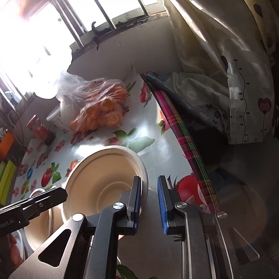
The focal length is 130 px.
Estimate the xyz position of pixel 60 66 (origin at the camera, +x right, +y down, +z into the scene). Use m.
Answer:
(-0.164, -0.150, 0.205)

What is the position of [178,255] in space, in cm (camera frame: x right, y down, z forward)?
(4.0, 12.3, 9.5)

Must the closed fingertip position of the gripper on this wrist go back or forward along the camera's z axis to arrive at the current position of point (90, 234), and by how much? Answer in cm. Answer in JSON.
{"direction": "back", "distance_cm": 6.6}

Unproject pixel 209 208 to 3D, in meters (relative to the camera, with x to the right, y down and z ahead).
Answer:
(0.069, 0.069, 0.105)

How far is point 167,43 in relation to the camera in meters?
0.403

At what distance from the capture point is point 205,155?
0.380m

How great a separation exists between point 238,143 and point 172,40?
0.433 metres

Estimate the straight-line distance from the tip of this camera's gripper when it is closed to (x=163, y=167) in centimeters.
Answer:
5.4

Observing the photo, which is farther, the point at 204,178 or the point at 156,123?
the point at 156,123

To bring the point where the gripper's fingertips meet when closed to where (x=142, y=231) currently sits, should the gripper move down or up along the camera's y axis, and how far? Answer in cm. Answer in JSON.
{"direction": "down", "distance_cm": 6.8}

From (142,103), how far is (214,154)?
0.901ft

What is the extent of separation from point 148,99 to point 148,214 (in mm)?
219

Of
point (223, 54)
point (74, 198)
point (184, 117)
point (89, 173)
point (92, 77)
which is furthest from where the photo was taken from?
point (92, 77)

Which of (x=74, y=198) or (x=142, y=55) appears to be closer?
(x=74, y=198)

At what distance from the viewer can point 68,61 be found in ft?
0.844

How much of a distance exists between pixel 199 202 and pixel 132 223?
8.6 centimetres

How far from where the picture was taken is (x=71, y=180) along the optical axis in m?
0.168

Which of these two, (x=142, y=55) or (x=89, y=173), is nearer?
(x=89, y=173)

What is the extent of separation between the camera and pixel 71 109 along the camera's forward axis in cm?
33.6

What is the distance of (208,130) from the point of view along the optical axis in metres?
0.356

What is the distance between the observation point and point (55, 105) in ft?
1.757

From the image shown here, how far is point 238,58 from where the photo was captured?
19.5 centimetres

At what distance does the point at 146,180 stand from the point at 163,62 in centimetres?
49.0

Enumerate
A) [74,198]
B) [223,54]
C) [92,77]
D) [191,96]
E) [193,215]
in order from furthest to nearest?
1. [92,77]
2. [191,96]
3. [223,54]
4. [74,198]
5. [193,215]

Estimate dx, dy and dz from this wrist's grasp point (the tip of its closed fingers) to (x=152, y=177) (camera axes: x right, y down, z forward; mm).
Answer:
(9, 9, 50)

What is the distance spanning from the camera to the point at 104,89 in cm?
31.8
